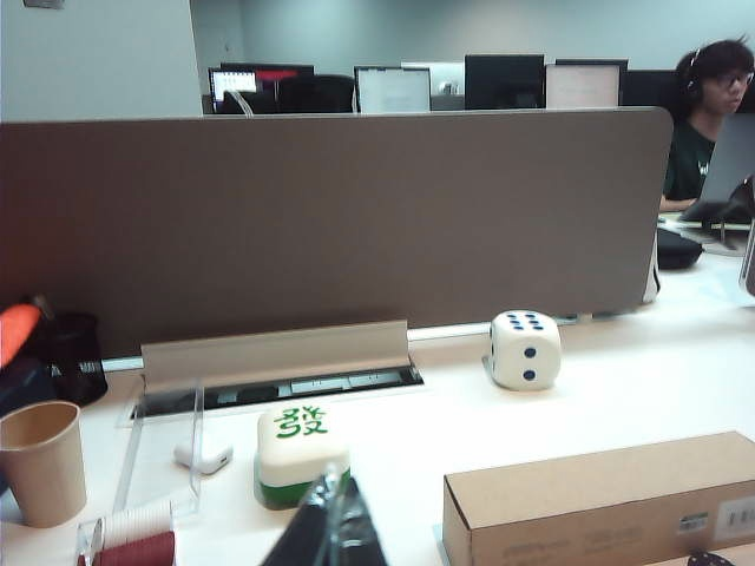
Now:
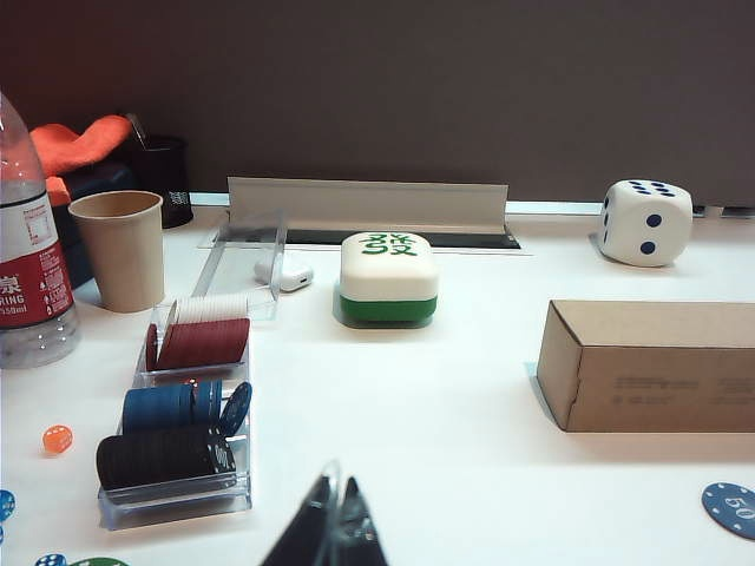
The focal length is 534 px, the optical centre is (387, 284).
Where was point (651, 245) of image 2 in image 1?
[532, 373]
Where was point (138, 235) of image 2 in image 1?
[57, 455]
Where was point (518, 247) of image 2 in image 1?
[421, 382]
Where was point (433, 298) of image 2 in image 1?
[346, 471]
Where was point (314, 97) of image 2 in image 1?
[220, 263]
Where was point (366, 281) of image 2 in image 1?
[282, 468]
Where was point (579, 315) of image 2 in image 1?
[468, 490]
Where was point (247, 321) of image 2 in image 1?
[172, 534]
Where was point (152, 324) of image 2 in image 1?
[81, 555]
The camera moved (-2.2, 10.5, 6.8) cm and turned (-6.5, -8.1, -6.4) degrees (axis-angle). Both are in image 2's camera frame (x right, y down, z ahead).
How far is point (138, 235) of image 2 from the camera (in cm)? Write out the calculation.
Match in image 1: (57, 455)
Lens distortion: small
Without the rotation = (57, 455) rotated by (6.5, 8.1, 6.4) degrees = (148, 351)
Disparity in y = 351 - 235 = 116 px
Pixels from centre = 351 - 284 = 67 px
Depth = (focal length · move down - pixels from centre · move ahead) / disparity = (534 · 10.5 - 67 · 6.8) / 116 = (5607 - 455.6) / 116 = 5151.4 / 116 = 44.4 cm
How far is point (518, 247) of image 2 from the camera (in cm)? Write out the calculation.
Match in image 1: (421, 382)
Lens distortion: small
Without the rotation = (421, 382) rotated by (6.5, 8.1, 6.4) degrees = (489, 329)
Disparity in y = 329 - 247 = 82 px
Pixels from centre = 329 - 284 = 45 px
Depth = (focal length · move down - pixels from centre · move ahead) / disparity = (534 · 10.5 - 45 · 6.8) / 82 = (5607 - 306) / 82 = 5301 / 82 = 64.6 cm
